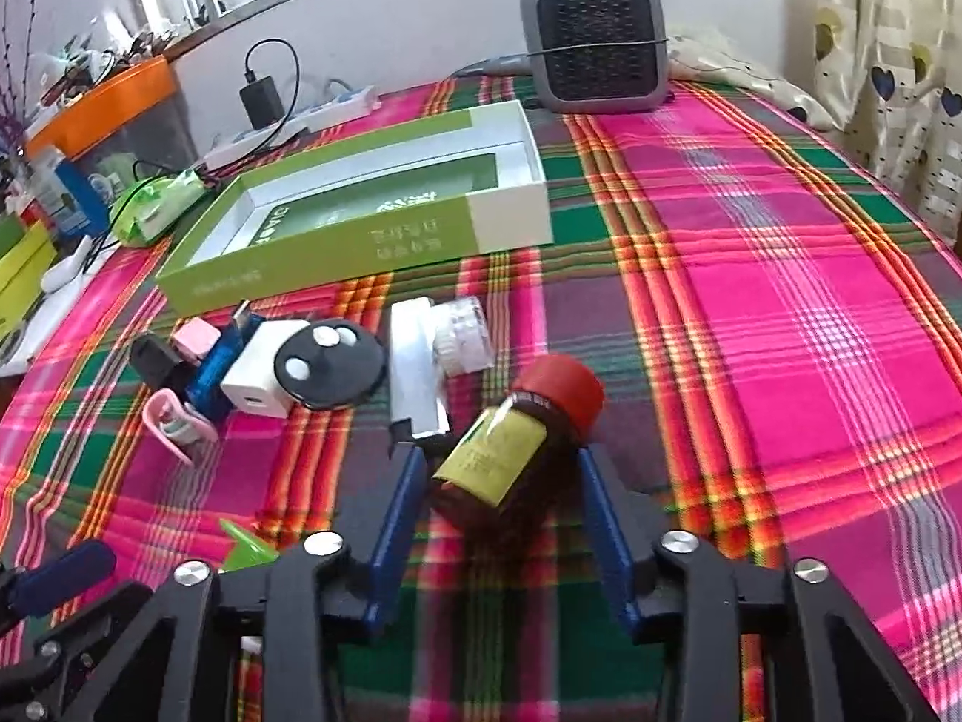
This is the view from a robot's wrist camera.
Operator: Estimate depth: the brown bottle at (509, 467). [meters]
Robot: 0.113 m
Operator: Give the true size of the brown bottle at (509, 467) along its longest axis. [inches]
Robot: 2.3 in
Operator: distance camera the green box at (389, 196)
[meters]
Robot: 0.296 m
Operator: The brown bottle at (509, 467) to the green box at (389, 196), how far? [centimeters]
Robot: 23.8 cm
